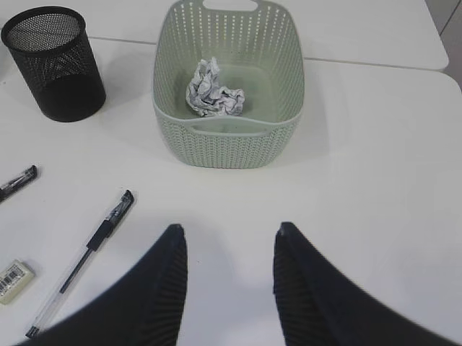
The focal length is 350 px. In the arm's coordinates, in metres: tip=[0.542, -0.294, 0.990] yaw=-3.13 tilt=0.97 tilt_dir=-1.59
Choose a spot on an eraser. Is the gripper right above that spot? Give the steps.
Eraser: at (14, 280)
Going straight down, the gripper lands at: (215, 318)
Offset right in the picture ≈ -0.173 m
Offset up in the picture ≈ 0.032 m
Picture right, in the arm's axes = (cos(yaw), sin(yaw)) = (cos(-3.13), sin(-3.13)) = (-1.000, -0.012)
Picture up, in the arm's axes = (-sin(yaw), cos(yaw)) = (0.012, -1.000)
Move = offset right · picture right + offset up · picture up = -0.173 · (-1.000, -0.012) + 0.032 · (0.012, -1.000) = (0.173, -0.030) m
New position = tip + move = (0.542, -0.294) + (0.173, -0.030) = (0.715, -0.324) m
Distance to move = √(0.173² + (-0.030)²) = 0.176 m
Lined up (within 0.02 m)? 0.176 ≥ 0.02, so no
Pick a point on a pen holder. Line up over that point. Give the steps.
Pen holder: at (54, 65)
Going straight down, the gripper lands at: (215, 318)
Offset right in the picture ≈ -0.166 m
Offset up in the picture ≈ 0.233 m
Picture right, in the arm's axes = (cos(yaw), sin(yaw)) = (cos(-3.13), sin(-3.13)) = (-1.000, -0.012)
Picture up, in the arm's axes = (-sin(yaw), cos(yaw)) = (0.012, -1.000)
Move = offset right · picture right + offset up · picture up = -0.166 · (-1.000, -0.012) + 0.233 · (0.012, -1.000) = (0.169, -0.231) m
New position = tip + move = (0.542, -0.294) + (0.169, -0.231) = (0.711, -0.525) m
Distance to move = √(0.169² + (-0.231)²) = 0.286 m
Already lined up (within 0.02 m)? 0.286 ≥ 0.02, so no
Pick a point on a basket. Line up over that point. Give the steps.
Basket: at (227, 138)
Going straight down, the gripper lands at: (215, 318)
Offset right in the picture ≈ 0.010 m
Offset up in the picture ≈ 0.147 m
Picture right, in the arm's axes = (cos(yaw), sin(yaw)) = (cos(-3.13), sin(-3.13)) = (-1.000, -0.012)
Picture up, in the arm's axes = (-sin(yaw), cos(yaw)) = (0.012, -1.000)
Move = offset right · picture right + offset up · picture up = 0.010 · (-1.000, -0.012) + 0.147 · (0.012, -1.000) = (-0.008, -0.147) m
New position = tip + move = (0.542, -0.294) + (-0.008, -0.147) = (0.534, -0.441) m
Distance to move = √((-0.008)² + (-0.147)²) = 0.147 m
Already lined up (within 0.02 m)? 0.147 ≥ 0.02, so no
